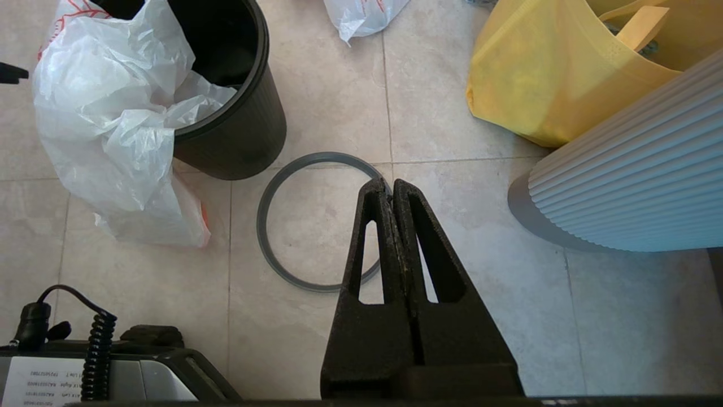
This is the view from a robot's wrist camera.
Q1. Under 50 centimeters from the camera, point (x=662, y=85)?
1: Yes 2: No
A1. 1

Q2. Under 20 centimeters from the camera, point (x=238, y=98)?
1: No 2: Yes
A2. 1

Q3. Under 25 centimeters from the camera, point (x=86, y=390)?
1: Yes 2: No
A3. 2

